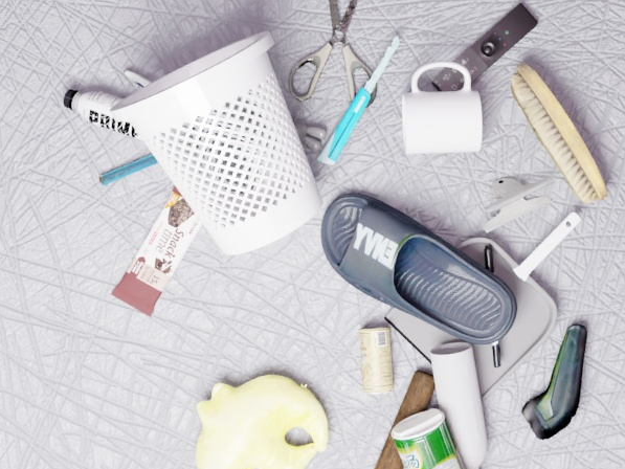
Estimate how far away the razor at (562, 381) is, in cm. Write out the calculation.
Edges: (587, 329), (531, 429)
Actual size across the view ≈ 14.3 cm
Apparent size = √((587 − 531)² + (429 − 329)²) = 115 px
Focal length ≈ 960 px
Distance from the camera = focal length × actual size / apparent size = 960 × 14.3 / 115 = 119.4 cm
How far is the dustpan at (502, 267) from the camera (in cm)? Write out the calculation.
Edges: (428, 361), (579, 216)
Actual size across the view ≈ 26.0 cm
Apparent size = √((579 − 428)² + (361 − 216)²) = 209 px
Distance from the camera = focal length × actual size / apparent size = 960 × 26.0 / 209 = 119.4 cm
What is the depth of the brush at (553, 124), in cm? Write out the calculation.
Edges: (516, 67), (603, 199)
Actual size across the view ≈ 19.3 cm
Apparent size = √((603 − 516)² + (199 − 67)²) = 158 px
Distance from the camera = focal length × actual size / apparent size = 960 × 19.3 / 158 = 117.3 cm
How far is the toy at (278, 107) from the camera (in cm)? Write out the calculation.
Edges: (251, 92), (324, 146)
Actual size across the view ≈ 11.2 cm
Apparent size = √((324 − 251)² + (146 − 92)²) = 91 px
Distance from the camera = focal length × actual size / apparent size = 960 × 11.2 / 91 = 118.2 cm
